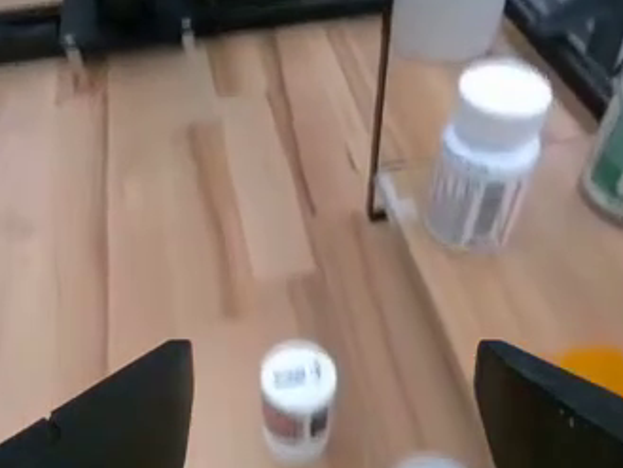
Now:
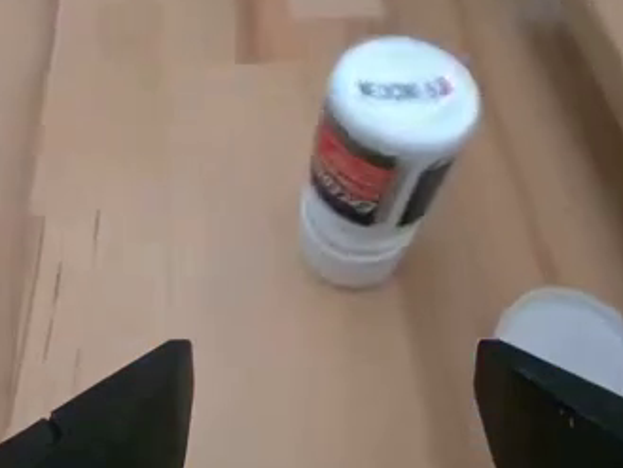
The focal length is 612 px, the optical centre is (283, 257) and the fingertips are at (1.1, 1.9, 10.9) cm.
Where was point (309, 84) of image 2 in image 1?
[266, 328]
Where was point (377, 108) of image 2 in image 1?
[284, 389]
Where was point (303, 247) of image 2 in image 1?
[265, 448]
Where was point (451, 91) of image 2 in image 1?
[321, 370]
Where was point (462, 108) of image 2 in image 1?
[327, 381]
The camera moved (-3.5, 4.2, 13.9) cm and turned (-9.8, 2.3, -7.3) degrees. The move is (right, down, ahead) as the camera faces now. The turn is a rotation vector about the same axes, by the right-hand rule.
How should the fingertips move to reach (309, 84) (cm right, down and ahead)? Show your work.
Same point in image 1: (266, 328)
Lens distortion: small
Without the rotation = (266, 328) rotated by (9.8, -2.3, 7.3) degrees = (239, 219)
Parallax in y = 219 - 84 = 135 px
Pixels from centre = 219 - 257 = -38 px
Depth = (focal length * move down - pixels from centre * move ahead) / parallax = (612 * 4.2 - (-38) * 13.9) / 135 = (2570.4 - (-528.2)) / 135 = 3098.6 / 135 = 23.0 cm
Right of the camera = (x - centre x) * depth / focal length = (309 - 283) * 23.0 / 612 = 1.0 cm
Down from the camera = (y - centre y) * depth / focal length = (84 - 257) * 23.0 / 612 = -6.5 cm
Offset = (right, down, depth) - fingertips = (1.0, -6.5, 23.0) - (1.1, 1.9, 10.9) = (-0.1, -8.4, 12.1) cm
Between the fingers? no
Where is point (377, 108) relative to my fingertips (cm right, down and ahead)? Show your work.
Same point in image 1: (284, 389)
Lens distortion: small
Without the rotation = (284, 389) rotated by (9.8, -2.3, 7.3) degrees = (250, 280)
Parallax in y = 280 - 108 = 172 px
Pixels from centre = 280 - 257 = 23 px
Depth = (focal length * move down - pixels from centre * move ahead) / parallax = (612 * 4.2 - 23 * 13.9) / 172 = (2570.4 - 319.7) / 172 = 2250.7 / 172 = 13.1 cm
Right of the camera = (x - centre x) * depth / focal length = (377 - 283) * 13.1 / 612 = 2.0 cm
Down from the camera = (y - centre y) * depth / focal length = (108 - 257) * 13.1 / 612 = -3.2 cm
Offset = (right, down, depth) - fingertips = (2.0, -3.2, 13.1) - (1.1, 1.9, 10.9) = (0.9, -5.1, 2.2) cm
Between the fingers? no
